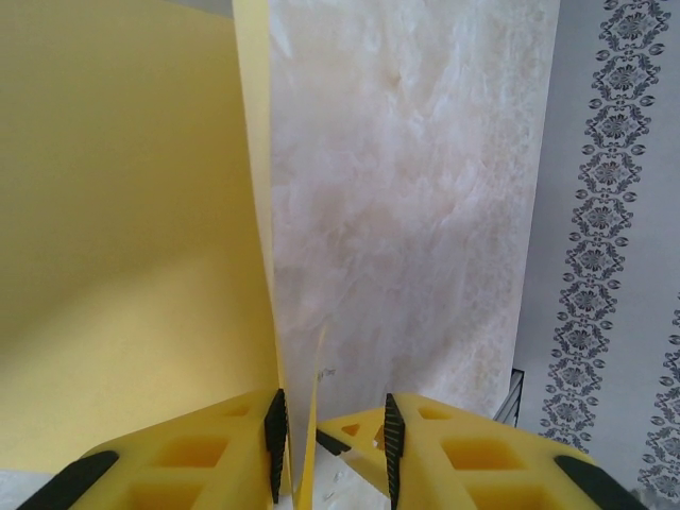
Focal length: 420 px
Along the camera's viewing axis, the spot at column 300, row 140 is 16.6 centimeters out.
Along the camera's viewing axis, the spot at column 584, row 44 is 54.1 centimeters out.
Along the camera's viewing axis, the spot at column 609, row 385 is 58.6 centimeters out.
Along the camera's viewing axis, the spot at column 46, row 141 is 9.6 centimeters out.
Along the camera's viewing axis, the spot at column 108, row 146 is 10.7 centimeters out.
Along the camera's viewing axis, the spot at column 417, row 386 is 30.8 centimeters out.
